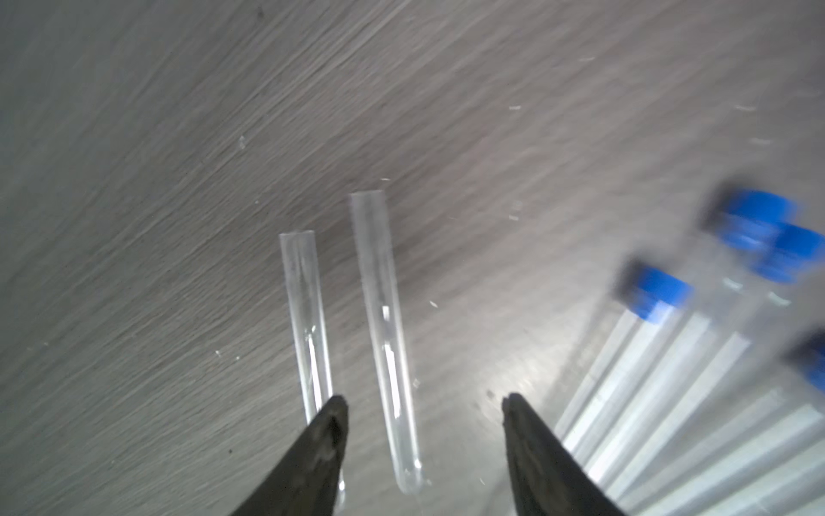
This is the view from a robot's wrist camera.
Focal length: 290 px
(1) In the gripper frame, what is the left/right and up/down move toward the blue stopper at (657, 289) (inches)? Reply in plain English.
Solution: 4.1 inches to the right and 0.7 inches up, then it's aligned.
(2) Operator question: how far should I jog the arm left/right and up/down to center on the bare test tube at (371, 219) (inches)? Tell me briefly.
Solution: Correction is 0.9 inches to the left and 1.4 inches up.
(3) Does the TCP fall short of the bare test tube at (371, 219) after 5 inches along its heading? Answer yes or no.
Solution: No
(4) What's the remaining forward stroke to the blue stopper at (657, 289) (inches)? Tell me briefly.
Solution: 1.7 inches more.
